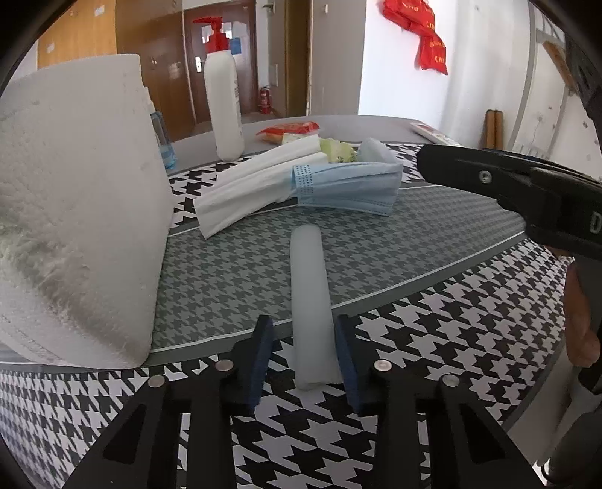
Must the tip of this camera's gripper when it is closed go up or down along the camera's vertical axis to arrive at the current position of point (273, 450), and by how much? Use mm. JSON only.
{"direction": "down", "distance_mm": 58}

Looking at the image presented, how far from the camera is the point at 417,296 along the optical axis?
0.466ft

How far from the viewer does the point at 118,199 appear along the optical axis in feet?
0.327

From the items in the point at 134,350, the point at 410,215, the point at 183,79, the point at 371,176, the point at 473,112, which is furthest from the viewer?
the point at 183,79

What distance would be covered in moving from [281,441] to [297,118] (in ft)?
1.569

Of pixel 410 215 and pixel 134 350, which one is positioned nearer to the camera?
pixel 134 350

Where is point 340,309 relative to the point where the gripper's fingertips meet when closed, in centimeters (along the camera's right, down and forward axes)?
(2.3, -0.6, 0.7)

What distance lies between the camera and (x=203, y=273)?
0.507 feet

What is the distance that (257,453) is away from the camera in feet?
0.275

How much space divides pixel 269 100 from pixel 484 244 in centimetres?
361.5

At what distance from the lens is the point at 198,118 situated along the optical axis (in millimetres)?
2796

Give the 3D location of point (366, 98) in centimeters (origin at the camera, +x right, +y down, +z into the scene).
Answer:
(36.3, -92.7, 104.3)

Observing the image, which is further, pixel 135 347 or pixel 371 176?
pixel 371 176

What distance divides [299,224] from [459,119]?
1954 millimetres

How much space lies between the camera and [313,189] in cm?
17.2

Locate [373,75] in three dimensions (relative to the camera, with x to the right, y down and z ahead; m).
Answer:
(0.389, -1.033, 0.928)

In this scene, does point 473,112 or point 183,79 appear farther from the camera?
point 183,79

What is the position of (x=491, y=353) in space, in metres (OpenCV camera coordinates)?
(0.129, 0.062, 0.110)

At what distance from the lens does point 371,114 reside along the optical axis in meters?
1.129

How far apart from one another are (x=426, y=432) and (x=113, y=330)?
0.170m

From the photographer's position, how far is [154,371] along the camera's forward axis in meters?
0.107

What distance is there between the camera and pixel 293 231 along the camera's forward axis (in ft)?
0.546

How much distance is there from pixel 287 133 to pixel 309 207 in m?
0.105

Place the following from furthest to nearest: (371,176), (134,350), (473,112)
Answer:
(473,112), (371,176), (134,350)

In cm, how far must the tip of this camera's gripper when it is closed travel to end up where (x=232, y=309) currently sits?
4.4

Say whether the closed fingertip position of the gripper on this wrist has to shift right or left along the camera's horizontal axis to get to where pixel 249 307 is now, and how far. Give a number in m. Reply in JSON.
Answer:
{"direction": "left", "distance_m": 0.032}

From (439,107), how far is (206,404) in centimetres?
185.1
